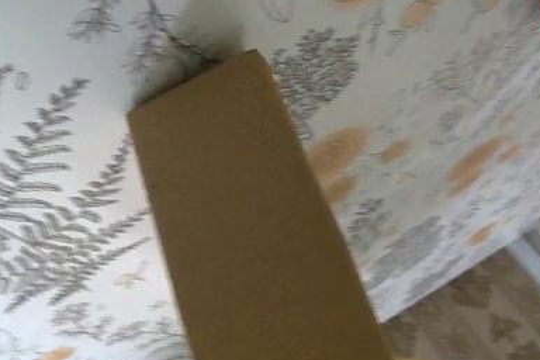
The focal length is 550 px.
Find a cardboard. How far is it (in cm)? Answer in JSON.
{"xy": [288, 345], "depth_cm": 11.5}
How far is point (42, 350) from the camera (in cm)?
25.6
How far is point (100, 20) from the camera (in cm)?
12.4
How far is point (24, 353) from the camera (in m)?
0.25
